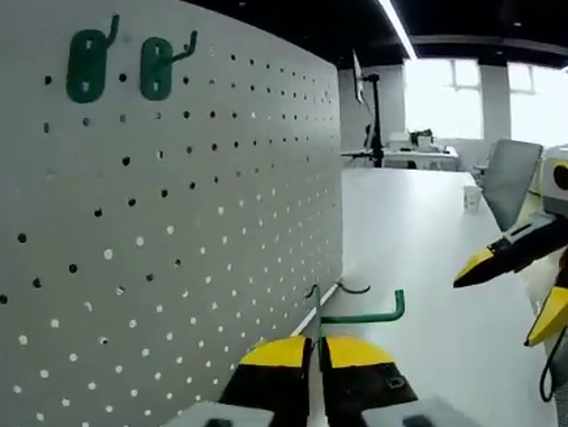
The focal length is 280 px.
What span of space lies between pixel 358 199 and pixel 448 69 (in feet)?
16.216

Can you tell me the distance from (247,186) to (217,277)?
0.086m

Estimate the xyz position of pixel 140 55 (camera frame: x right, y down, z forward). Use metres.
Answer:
(-0.095, -0.100, 0.139)

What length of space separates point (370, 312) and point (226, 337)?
240mm

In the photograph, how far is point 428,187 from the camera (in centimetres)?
119.2

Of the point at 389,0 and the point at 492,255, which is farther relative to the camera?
the point at 389,0

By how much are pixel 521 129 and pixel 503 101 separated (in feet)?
2.212

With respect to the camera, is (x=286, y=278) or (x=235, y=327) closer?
(x=235, y=327)

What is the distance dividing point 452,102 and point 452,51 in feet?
3.426

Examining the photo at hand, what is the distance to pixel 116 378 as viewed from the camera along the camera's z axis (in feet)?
0.462

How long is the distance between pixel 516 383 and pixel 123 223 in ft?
1.350

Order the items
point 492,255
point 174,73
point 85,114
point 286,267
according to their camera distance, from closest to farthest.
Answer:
point 85,114
point 174,73
point 492,255
point 286,267

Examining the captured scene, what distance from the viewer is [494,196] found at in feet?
3.082

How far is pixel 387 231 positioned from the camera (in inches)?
27.77

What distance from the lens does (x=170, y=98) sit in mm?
168

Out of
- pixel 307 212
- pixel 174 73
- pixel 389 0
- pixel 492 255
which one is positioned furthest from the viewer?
pixel 389 0

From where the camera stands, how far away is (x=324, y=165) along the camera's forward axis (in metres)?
0.388

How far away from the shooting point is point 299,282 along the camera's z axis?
0.354 m

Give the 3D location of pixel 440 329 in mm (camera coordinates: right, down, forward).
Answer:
(216, 167, 319)

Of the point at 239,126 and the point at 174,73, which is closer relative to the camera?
the point at 174,73

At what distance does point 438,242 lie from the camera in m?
0.599

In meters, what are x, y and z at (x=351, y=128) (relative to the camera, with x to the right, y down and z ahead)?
(1.232, -1.566, 4.815)

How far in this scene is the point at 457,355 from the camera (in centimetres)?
26.4
